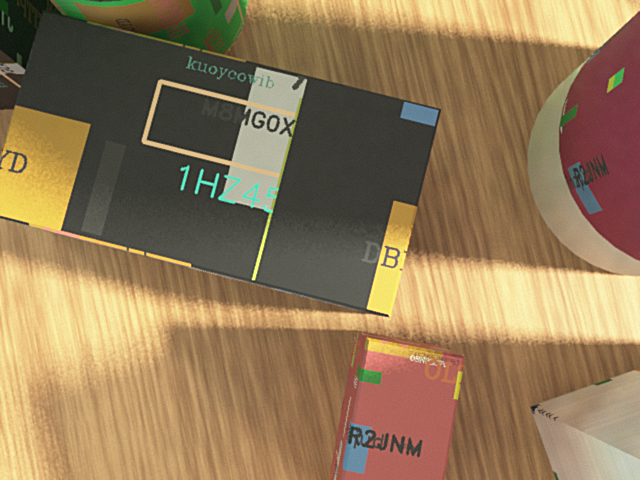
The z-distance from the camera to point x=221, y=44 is 28.8 centimetres.
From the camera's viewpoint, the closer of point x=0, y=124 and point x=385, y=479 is point x=385, y=479.
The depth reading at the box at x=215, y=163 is 22.7 centimetres.
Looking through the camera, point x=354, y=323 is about 29.7 centimetres away.
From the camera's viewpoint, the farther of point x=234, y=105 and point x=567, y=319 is point x=567, y=319.
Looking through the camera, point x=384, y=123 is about 22.8 centimetres away.
